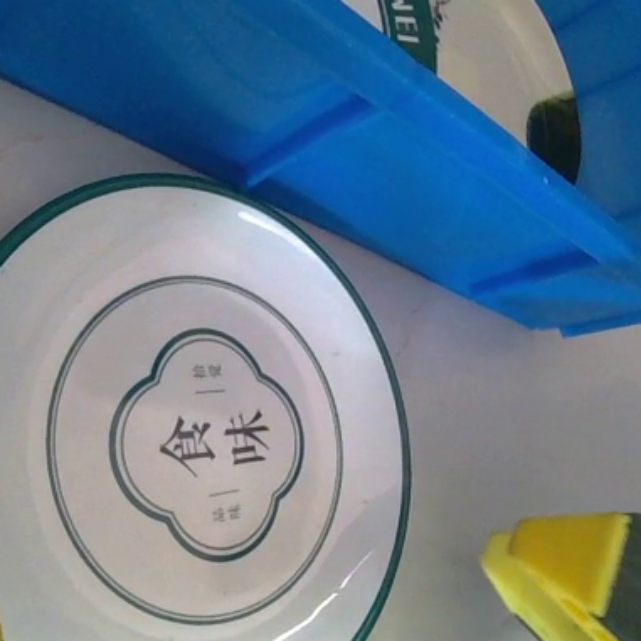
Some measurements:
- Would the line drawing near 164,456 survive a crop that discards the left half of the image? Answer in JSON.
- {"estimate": "no"}
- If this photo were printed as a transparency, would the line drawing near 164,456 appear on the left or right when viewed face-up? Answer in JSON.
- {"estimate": "left"}
